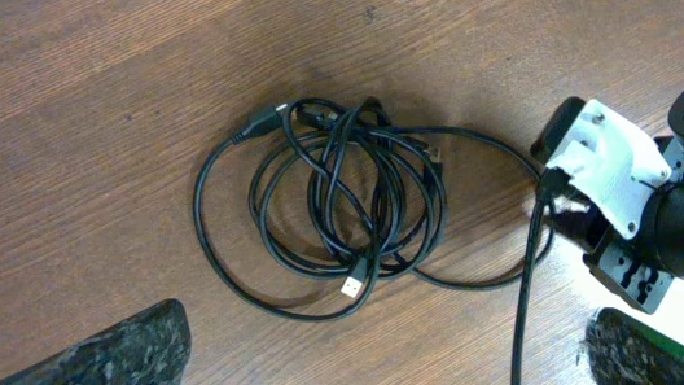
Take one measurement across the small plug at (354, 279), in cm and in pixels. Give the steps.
True size ≈ 3.3 cm
Endpoints: (347, 295), (366, 258)
Size in pixels = √((366 − 347)² + (295 − 258)²) = 42 px
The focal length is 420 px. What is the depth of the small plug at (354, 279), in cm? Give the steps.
Distance = focal length × true size / size in pixels = 420 × 3.3 / 42 = 33.0 cm
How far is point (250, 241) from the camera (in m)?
0.340
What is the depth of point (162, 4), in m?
0.326
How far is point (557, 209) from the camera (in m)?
0.305
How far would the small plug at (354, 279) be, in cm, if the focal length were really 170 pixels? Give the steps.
Distance = focal length × true size / size in pixels = 170 × 3.3 / 42 = 13.4 cm
